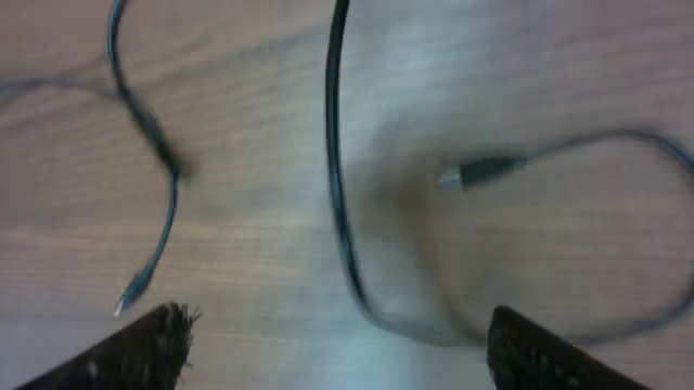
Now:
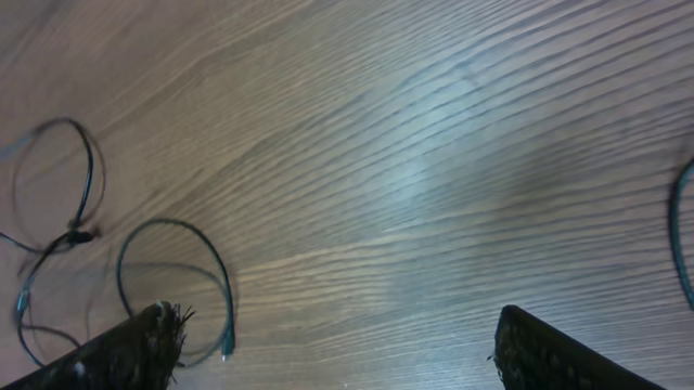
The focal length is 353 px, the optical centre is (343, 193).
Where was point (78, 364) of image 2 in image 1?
on the gripper
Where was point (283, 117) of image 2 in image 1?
out of view
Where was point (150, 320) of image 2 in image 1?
on the gripper
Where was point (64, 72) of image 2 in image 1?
out of view
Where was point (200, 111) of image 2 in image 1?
out of view
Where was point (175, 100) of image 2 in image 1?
out of view
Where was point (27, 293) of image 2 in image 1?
out of view
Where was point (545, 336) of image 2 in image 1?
on the gripper
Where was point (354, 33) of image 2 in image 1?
out of view
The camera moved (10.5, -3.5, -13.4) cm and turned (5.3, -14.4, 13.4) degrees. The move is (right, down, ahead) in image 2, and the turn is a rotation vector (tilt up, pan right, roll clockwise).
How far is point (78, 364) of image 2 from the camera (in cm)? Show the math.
Same point in image 1: it moves with the camera, so can't triangulate
Depth by eye ≈ 6.2 cm
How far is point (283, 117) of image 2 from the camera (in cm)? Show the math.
Same point in image 1: out of view, so can't triangulate
Depth by eye ≈ 33.4 cm
